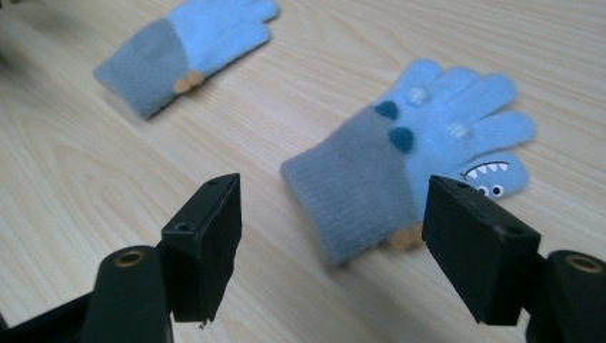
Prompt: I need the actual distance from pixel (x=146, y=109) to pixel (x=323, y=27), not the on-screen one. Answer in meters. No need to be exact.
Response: 0.13 m or so.

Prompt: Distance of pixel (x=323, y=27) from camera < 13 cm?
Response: No.

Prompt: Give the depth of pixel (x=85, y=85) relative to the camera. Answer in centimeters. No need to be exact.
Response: Depth: 22 cm.

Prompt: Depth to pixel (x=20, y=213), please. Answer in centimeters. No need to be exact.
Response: 18 cm or so.

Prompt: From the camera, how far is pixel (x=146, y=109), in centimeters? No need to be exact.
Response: Depth: 19 cm.

